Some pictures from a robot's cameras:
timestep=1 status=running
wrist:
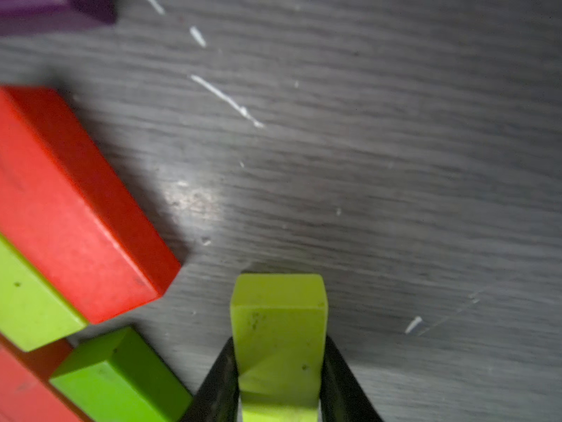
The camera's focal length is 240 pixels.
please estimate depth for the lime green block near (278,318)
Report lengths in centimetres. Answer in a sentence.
From where the picture was taken, the lime green block near (278,318) is about 7.2 centimeters away.

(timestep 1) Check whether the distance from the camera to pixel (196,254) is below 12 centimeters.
yes

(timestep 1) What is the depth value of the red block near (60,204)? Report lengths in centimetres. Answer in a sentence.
The distance between the lens and the red block near (60,204) is 5.9 centimeters.

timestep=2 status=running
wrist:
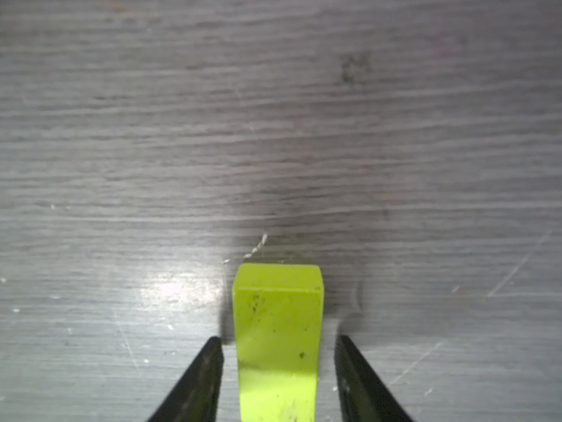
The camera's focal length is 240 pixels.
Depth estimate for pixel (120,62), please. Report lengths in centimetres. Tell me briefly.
The range from the camera to pixel (120,62) is 6.7 centimeters.

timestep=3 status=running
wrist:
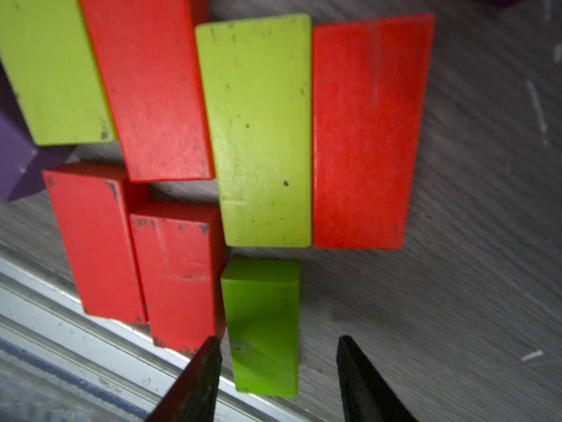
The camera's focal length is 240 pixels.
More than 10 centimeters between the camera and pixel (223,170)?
no

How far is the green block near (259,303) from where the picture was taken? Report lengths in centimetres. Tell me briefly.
The green block near (259,303) sits 9.0 centimeters from the camera.

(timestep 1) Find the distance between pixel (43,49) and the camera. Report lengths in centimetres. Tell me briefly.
The camera depth at pixel (43,49) is 5.8 centimeters.

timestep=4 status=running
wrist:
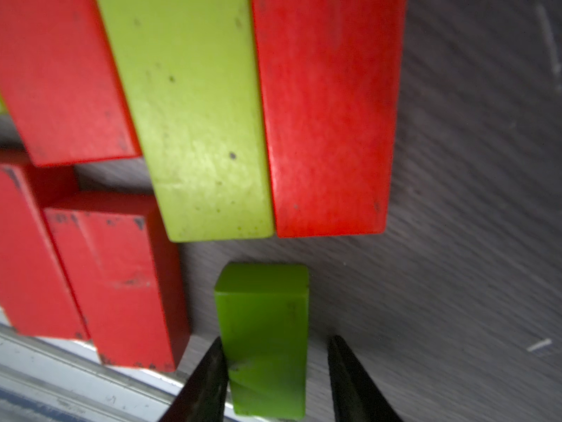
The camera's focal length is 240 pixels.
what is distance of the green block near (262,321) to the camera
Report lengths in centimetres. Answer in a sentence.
From the look of it, the green block near (262,321) is 7.6 centimeters from the camera.

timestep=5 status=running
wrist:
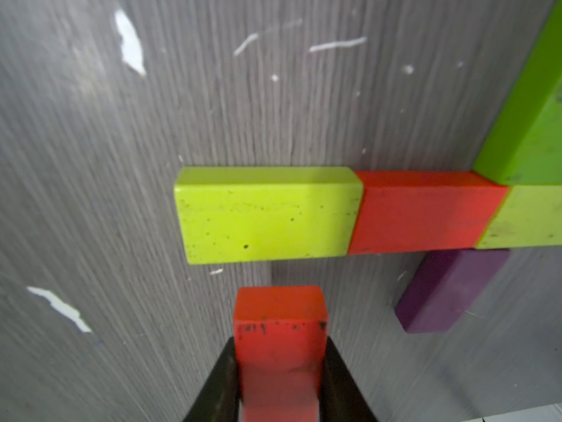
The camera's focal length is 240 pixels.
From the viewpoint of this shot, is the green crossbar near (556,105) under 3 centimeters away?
no

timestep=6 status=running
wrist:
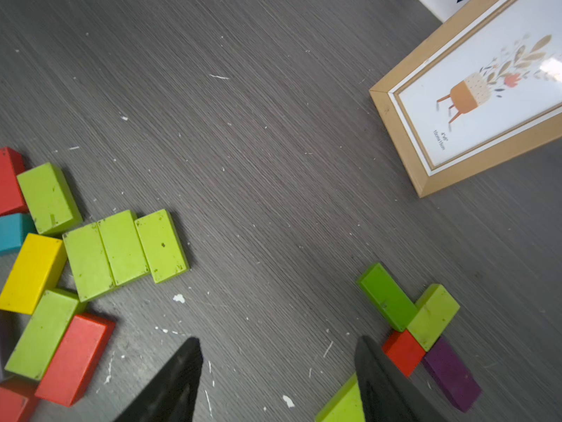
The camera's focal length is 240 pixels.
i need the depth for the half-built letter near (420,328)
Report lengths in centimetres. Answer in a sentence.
Measured from the camera, the half-built letter near (420,328) is 22.4 centimeters away.

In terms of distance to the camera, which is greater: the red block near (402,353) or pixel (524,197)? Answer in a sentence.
Of the red block near (402,353) and pixel (524,197), the camera is farther from pixel (524,197).

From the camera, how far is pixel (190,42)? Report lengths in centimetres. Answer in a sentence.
Relative to the camera, pixel (190,42) sits at a depth of 29.5 centimeters.

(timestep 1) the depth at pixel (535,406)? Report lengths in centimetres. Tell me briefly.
The camera is separated from pixel (535,406) by 10.0 centimeters.

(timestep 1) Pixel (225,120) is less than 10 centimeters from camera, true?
yes

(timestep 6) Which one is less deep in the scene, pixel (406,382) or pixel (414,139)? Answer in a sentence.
The nearer to the camera, of pixel (406,382) and pixel (414,139), is pixel (406,382).

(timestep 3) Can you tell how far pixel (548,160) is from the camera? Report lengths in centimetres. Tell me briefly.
Along the camera's viewing axis, pixel (548,160) is 7.0 centimeters out.

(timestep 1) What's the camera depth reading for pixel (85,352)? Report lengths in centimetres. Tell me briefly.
Looking through the camera, pixel (85,352) is about 9.2 centimeters away.

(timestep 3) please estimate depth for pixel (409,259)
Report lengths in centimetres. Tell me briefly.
The image puts pixel (409,259) at a depth of 8.8 centimeters.

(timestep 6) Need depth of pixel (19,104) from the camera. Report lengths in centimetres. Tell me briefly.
The distance between the lens and pixel (19,104) is 25.4 centimeters.

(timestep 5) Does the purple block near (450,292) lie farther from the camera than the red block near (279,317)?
yes

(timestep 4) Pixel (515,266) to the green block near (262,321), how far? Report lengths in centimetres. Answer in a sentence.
The segment joining pixel (515,266) and the green block near (262,321) has a length of 8.1 centimeters.

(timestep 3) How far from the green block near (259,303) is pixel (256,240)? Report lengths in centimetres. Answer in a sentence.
A straight line from pixel (256,240) to the green block near (259,303) would be 2.6 centimeters long.

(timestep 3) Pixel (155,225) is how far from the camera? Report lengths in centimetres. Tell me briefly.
In camera coordinates, pixel (155,225) has a depth of 8.2 centimeters.

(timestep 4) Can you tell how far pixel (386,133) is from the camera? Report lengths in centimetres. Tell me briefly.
Pixel (386,133) lies at roughly 5.0 centimeters from the camera.

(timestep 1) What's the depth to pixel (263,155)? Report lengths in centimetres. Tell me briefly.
The camera sees pixel (263,155) at a depth of 6.5 centimeters.

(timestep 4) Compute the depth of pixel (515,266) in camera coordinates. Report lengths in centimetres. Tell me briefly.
The distance from the camera to pixel (515,266) is 7.2 centimeters.

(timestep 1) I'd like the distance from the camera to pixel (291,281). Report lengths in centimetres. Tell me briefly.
The camera sees pixel (291,281) at a depth of 7.8 centimeters.

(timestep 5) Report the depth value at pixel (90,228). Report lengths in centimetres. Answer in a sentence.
From the look of it, pixel (90,228) is 8.7 centimeters from the camera.

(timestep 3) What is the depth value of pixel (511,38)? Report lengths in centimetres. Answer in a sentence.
From where the picture was taken, pixel (511,38) is about 6.2 centimeters away.

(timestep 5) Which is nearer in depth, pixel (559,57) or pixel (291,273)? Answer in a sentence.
Checking pixel (559,57) against pixel (291,273), the one with less depth is pixel (559,57).

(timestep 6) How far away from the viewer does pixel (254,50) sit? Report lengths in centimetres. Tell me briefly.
The camera is separated from pixel (254,50) by 30.2 centimeters.

